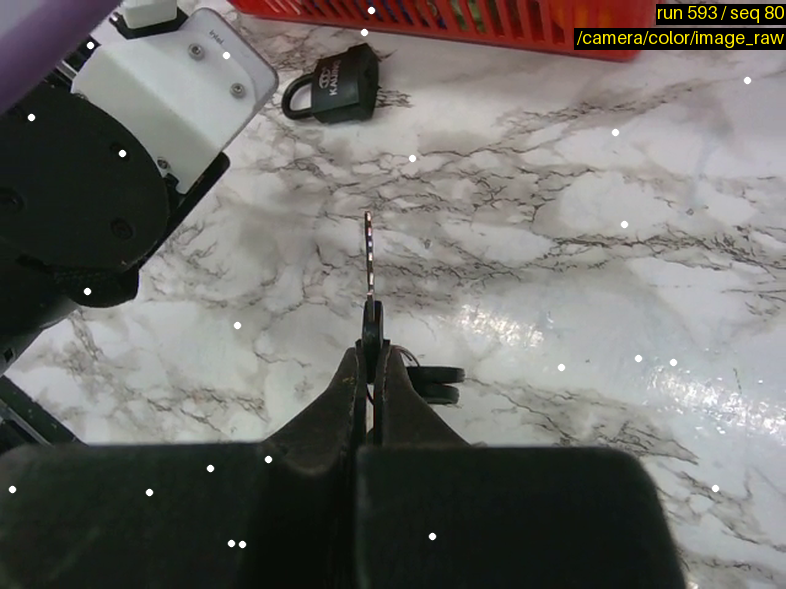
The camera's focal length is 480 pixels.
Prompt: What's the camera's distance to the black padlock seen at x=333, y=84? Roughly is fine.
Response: 0.38 meters

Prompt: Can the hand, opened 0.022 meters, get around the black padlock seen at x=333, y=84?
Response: no

